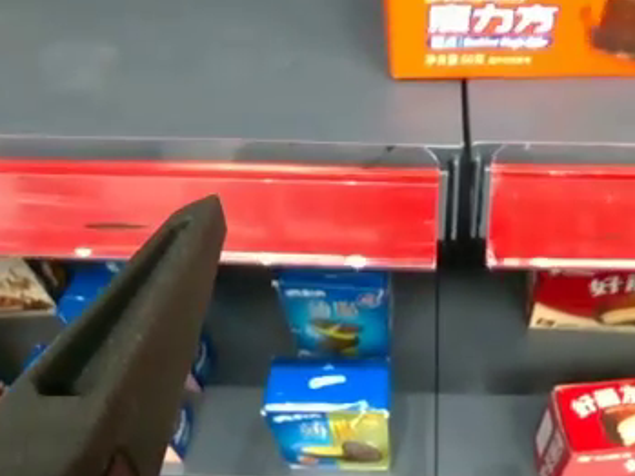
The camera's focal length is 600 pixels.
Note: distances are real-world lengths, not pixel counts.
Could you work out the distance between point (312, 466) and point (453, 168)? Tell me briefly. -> roughly 405 mm
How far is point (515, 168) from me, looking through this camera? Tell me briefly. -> Somewhere near 211 mm.
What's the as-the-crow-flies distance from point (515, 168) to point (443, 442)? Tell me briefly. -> 409 mm
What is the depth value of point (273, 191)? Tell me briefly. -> The depth is 233 mm.
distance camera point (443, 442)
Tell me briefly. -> Maybe 553 mm.
